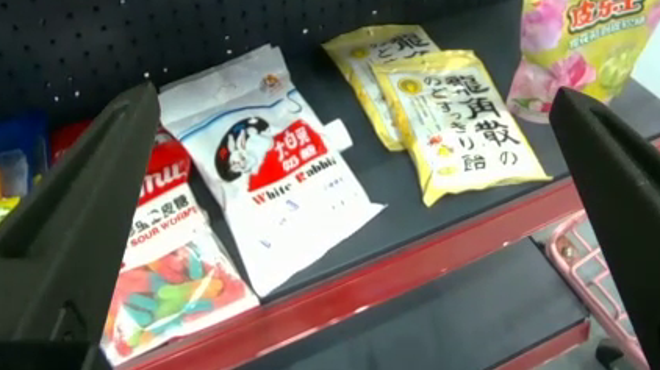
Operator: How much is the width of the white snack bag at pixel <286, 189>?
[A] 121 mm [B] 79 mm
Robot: A
